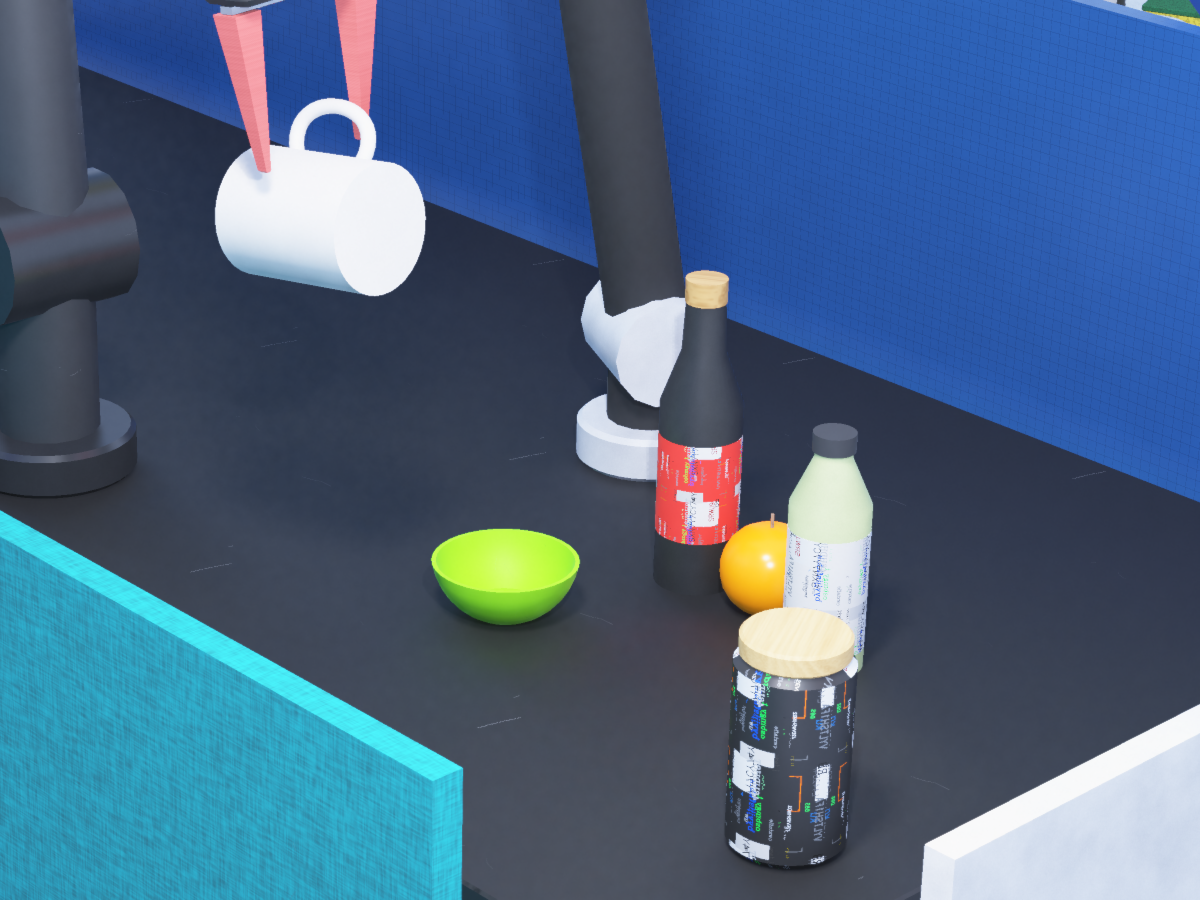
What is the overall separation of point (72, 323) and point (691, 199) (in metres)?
0.676

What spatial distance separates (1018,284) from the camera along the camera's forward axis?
265.2 cm

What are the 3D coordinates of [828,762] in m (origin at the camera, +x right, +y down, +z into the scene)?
(0.137, 0.188, 1.968)

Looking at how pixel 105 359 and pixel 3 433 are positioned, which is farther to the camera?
pixel 105 359

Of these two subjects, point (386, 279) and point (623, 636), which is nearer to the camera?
point (386, 279)

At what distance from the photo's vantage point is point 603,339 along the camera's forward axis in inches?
98.70

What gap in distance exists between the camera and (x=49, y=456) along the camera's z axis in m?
2.451

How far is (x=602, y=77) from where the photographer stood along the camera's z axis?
2.403 metres

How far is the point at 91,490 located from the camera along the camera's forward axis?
8.109 feet

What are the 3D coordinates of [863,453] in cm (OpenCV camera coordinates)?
(20.8, 0.3, 258.5)

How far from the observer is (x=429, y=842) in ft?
5.388

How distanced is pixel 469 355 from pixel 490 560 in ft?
1.450

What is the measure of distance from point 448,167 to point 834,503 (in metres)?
1.055

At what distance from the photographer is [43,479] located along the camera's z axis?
2454 mm

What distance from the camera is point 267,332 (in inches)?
109.76

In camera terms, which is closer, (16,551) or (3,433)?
(16,551)

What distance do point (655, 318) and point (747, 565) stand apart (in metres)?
0.272
